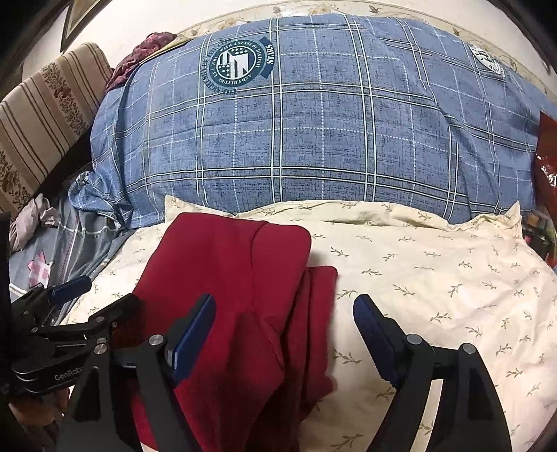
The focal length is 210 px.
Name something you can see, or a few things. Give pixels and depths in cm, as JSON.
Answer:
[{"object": "garment", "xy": [226, 289], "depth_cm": 16.9}]

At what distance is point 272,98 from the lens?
0.318 m

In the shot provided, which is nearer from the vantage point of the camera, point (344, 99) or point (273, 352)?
point (273, 352)

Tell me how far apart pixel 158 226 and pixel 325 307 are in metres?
0.383

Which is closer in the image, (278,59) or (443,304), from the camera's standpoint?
(443,304)

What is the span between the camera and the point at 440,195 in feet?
0.943

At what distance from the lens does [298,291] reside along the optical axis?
17.2 centimetres

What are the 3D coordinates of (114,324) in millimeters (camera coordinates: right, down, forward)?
(-118, 61, 106)

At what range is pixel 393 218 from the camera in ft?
1.064

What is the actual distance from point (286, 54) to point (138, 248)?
45.3 cm

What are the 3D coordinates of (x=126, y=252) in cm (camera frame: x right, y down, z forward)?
(-29.6, 2.9, 32.9)

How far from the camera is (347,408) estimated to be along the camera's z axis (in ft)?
0.385

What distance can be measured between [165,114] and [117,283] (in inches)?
14.04

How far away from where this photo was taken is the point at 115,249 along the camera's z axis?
34.6cm

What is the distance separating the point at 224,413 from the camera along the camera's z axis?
0.086 m

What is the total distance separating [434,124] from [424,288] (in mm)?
271

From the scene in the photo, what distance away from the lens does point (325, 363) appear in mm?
139

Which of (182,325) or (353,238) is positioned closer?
(182,325)
